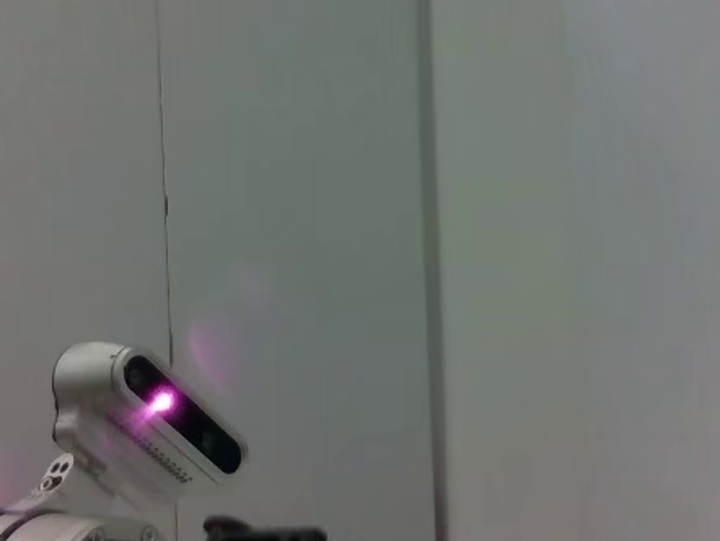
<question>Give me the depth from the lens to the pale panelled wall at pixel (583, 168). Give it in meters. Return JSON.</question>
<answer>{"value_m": 0.923}</answer>
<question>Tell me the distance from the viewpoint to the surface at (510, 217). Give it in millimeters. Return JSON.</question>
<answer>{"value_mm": 1119}</answer>
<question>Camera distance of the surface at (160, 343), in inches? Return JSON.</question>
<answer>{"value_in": 56.7}</answer>
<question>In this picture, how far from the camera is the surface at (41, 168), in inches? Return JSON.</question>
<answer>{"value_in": 56.5}</answer>
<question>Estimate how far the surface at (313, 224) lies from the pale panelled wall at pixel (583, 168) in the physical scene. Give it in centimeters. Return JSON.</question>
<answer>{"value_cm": 58.5}</answer>
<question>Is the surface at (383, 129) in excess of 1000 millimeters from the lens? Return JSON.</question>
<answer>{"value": true}</answer>
